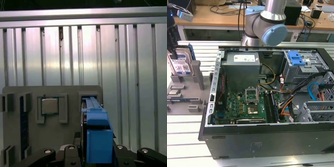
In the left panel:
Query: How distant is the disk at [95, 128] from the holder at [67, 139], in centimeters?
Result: 19.5
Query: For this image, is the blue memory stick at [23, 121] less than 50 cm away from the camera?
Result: yes
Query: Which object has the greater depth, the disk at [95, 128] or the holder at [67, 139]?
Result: holder
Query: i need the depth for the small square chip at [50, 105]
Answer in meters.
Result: 0.279
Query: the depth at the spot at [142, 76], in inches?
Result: 11.7
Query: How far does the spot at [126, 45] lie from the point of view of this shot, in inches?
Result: 11.8
